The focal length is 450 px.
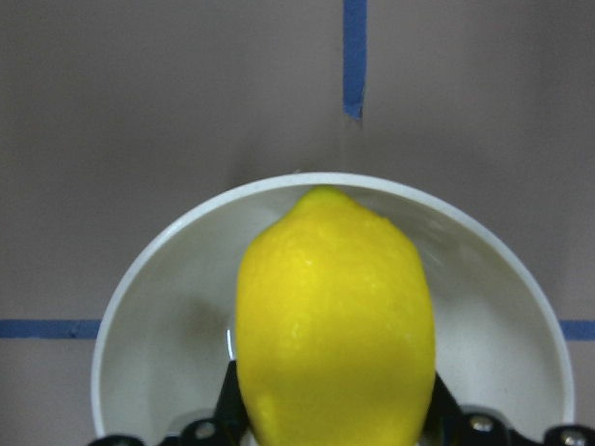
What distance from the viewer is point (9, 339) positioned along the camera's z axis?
0.741 feet

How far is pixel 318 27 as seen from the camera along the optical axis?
189 millimetres

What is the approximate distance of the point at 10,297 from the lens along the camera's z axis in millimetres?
222

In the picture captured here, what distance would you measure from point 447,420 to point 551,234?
0.386ft

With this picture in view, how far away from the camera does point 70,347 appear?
0.224 metres

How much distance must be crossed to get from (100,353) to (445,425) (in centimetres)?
10.6

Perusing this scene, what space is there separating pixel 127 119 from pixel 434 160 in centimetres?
13.9

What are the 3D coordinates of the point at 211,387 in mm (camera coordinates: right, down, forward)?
(-37, 72, 195)

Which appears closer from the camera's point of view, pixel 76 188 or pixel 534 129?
pixel 534 129

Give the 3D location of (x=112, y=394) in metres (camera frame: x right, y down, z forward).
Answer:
(-0.062, 0.058, 0.150)

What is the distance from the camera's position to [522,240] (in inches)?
7.77

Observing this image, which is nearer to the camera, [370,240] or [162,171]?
[370,240]

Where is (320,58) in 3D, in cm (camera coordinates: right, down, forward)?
(1.0, -7.1, 19.1)

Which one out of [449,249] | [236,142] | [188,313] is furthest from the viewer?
[236,142]

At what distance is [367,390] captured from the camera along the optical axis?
0.121 metres

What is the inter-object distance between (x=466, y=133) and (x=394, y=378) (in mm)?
117

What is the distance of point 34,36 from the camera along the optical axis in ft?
0.654

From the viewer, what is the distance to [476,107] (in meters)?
0.190

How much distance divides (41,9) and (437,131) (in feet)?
0.601

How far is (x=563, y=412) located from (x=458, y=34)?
146 mm

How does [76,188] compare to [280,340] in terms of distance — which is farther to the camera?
[76,188]

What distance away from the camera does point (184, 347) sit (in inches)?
7.16

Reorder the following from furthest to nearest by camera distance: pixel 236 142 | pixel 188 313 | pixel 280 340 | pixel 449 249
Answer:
pixel 236 142 > pixel 188 313 > pixel 449 249 > pixel 280 340
